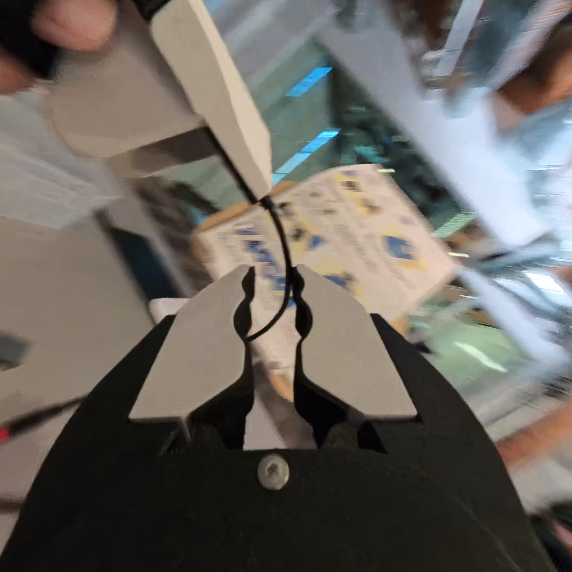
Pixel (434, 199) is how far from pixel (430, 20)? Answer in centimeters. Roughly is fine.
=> The vector from pixel (430, 20) to pixel (434, 199) has a length of 204 cm.
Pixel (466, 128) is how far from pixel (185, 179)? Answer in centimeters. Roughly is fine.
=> The vector from pixel (185, 179) to pixel (466, 128) has a length of 344 cm.
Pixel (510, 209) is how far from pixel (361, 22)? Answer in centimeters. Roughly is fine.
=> The vector from pixel (361, 22) to pixel (510, 209) has a length of 228 cm.
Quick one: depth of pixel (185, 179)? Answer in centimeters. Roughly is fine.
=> Pixel (185, 179) is at a depth of 391 cm.
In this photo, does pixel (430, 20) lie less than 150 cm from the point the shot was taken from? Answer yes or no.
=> no
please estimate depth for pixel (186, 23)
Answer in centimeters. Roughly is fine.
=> Measured from the camera, pixel (186, 23) is 7 cm away.
